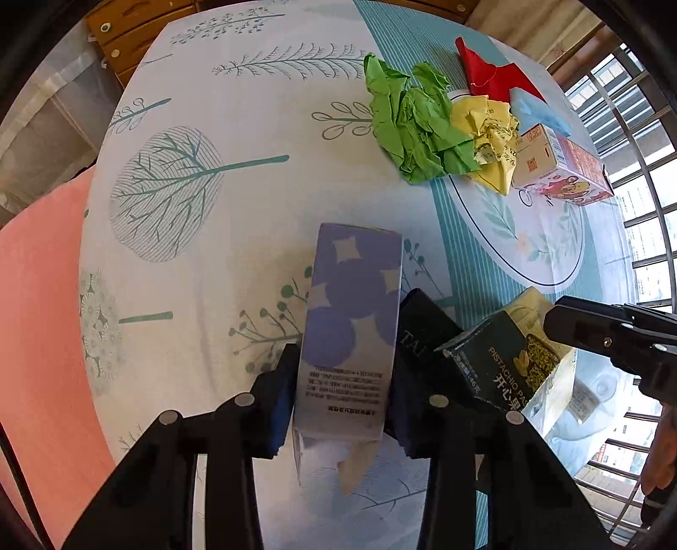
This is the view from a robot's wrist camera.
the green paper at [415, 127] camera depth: 120mm.
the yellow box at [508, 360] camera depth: 93mm.
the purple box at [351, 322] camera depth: 93mm.
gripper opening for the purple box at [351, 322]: 33mm.
